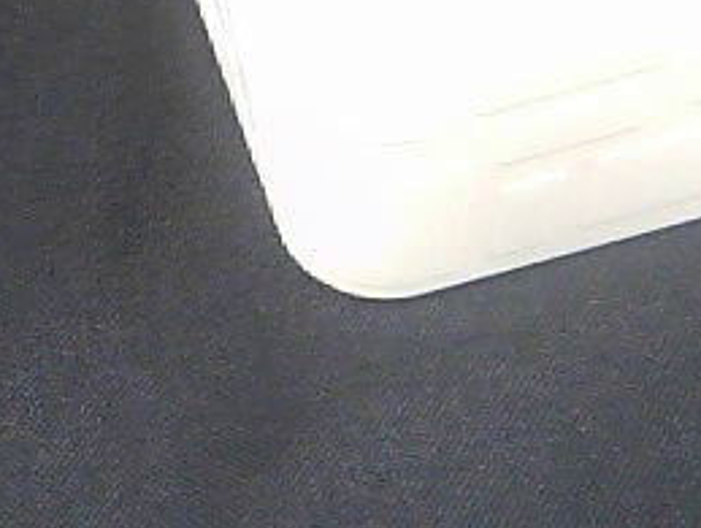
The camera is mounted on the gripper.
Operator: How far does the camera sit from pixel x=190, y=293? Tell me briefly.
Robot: 15.5 in or so.
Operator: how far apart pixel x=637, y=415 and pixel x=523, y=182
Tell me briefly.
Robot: Approximately 2.9 in.
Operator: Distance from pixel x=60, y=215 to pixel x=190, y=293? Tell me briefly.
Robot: It comes to 2.0 in.
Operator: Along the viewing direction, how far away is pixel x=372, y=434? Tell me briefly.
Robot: 14.5 in.
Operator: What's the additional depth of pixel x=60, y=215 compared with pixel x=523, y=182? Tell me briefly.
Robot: 2.4 in more distance.
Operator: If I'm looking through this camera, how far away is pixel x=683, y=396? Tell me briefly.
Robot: Approximately 14.9 in.
